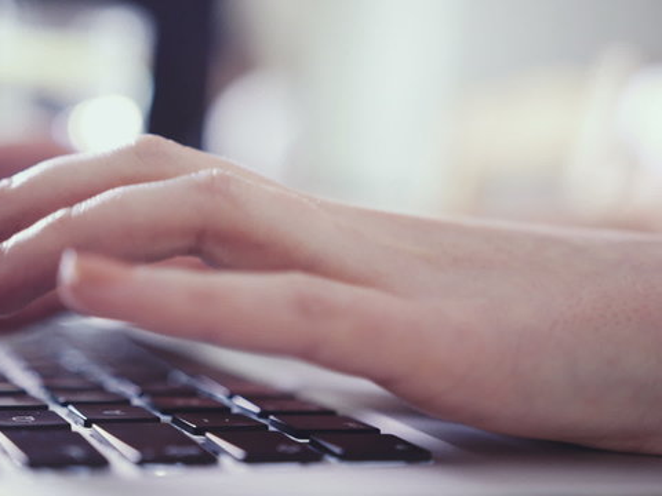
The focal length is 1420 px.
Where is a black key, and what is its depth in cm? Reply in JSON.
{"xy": [370, 447], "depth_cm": 22.5}
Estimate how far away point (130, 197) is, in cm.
23.2
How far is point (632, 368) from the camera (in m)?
0.244
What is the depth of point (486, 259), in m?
0.257
